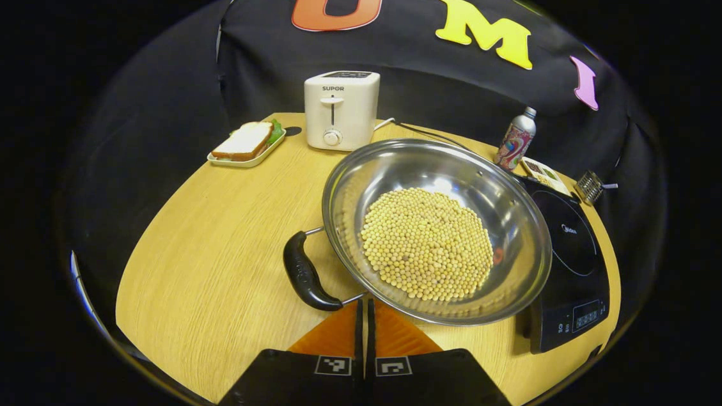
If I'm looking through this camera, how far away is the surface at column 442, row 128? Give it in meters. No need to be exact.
~0.60 m
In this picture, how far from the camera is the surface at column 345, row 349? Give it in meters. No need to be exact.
~0.08 m
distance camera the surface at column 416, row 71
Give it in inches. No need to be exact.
~19 in
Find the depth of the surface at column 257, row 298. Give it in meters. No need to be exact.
~0.17 m
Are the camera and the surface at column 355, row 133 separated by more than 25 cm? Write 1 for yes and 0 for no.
1
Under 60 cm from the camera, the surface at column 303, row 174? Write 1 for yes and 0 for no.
1
